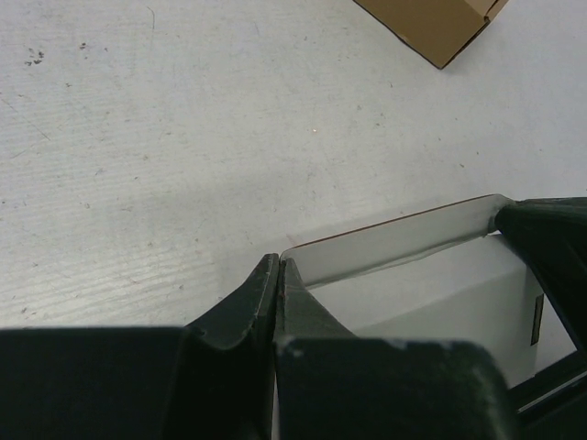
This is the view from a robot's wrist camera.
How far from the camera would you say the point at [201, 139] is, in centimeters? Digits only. 21.1
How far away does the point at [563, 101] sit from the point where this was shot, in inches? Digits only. 12.7
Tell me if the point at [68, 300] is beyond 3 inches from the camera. yes
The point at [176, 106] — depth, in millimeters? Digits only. 213
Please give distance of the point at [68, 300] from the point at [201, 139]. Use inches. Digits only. 4.3
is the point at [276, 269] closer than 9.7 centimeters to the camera no
